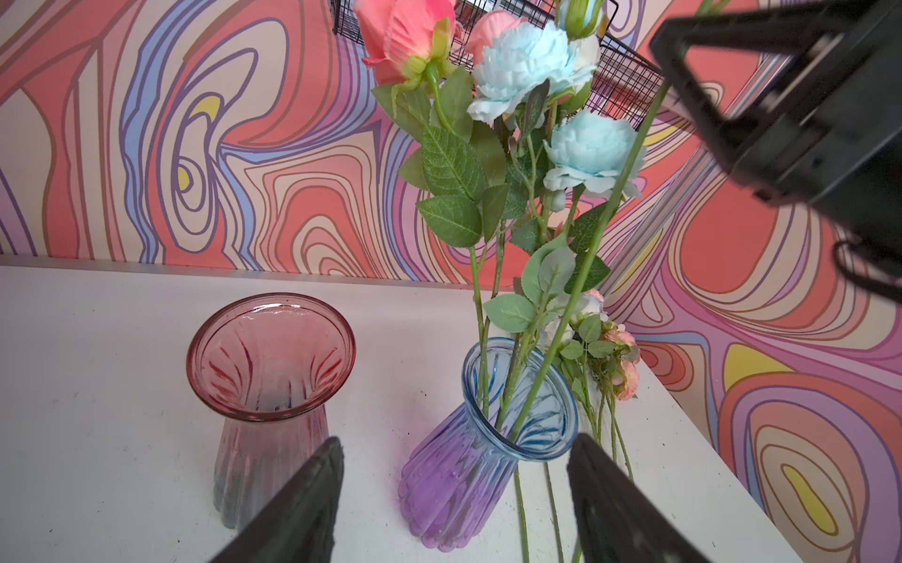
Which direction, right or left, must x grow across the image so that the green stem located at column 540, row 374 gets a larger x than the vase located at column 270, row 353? right
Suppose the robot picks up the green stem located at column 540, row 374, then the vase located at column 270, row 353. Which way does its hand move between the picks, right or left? left
